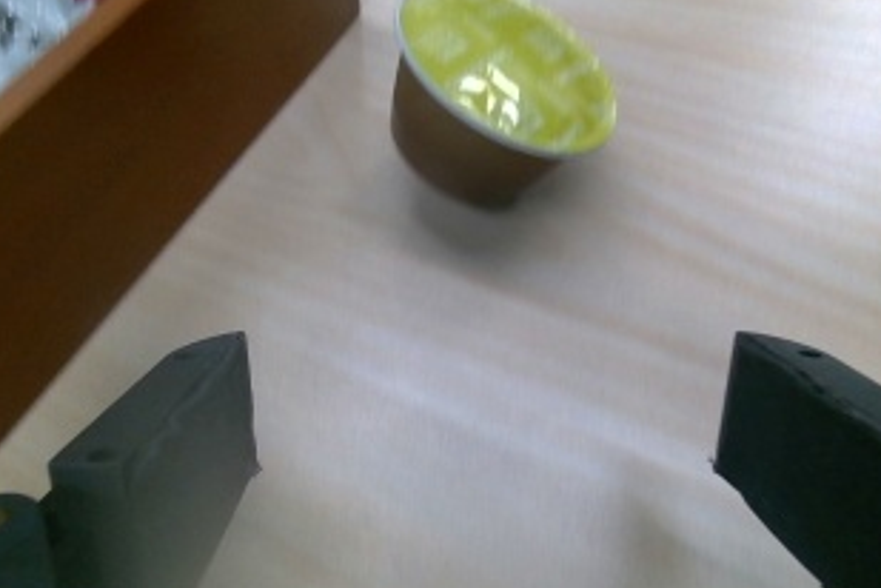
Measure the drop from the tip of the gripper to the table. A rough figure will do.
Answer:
1 inch.
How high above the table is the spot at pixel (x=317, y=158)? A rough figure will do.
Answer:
0 inches.
